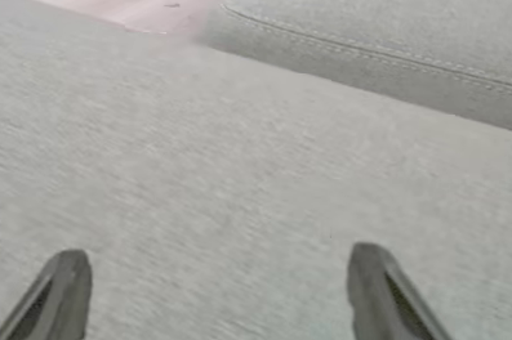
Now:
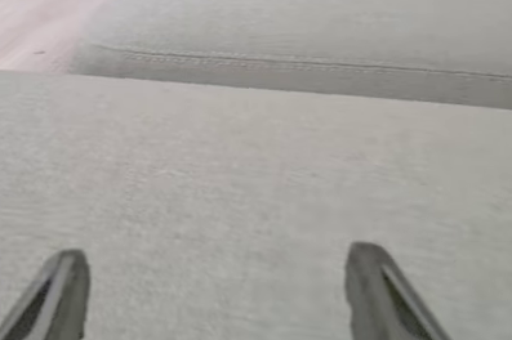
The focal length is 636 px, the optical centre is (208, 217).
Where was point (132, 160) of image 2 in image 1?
[253, 202]
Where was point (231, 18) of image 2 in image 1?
[408, 7]
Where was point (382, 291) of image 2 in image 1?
on the gripper
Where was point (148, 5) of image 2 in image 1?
out of view
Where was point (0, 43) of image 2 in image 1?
out of view
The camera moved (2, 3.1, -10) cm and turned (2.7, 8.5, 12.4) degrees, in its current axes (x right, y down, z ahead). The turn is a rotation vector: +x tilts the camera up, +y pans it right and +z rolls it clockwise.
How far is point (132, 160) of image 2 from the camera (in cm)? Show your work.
Same point in image 1: (253, 202)
Lens distortion: small
Without the rotation = (253, 202) rotated by (-2.7, -8.5, -12.4) degrees = (158, 233)
Shift in y = 233 − 160 = 73 px
Pixels from centre = 233 − 217 = 16 px
Depth = (focal length × move down − pixels from centre × move ahead) / shift = (636 × 3.1 − 16 × (-10)) / 73 = (1971.6 − (-160)) / 73 = 2131.6 / 73 = 29.2 cm
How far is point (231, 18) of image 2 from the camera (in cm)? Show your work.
Same point in image 1: (408, 7)
Lens distortion: small
Without the rotation = (408, 7) rotated by (-2.7, -8.5, -12.4) degrees = (263, 19)
Shift in x = 263 − 231 = 32 px
Pixels from centre = 263 − 208 = 55 px
Depth = (focal length × move right − pixels from centre × move ahead) / shift = (636 × 2 − 55 × (-10)) / 32 = (1272 − (-550)) / 32 = 1822 / 32 = 56.9 cm
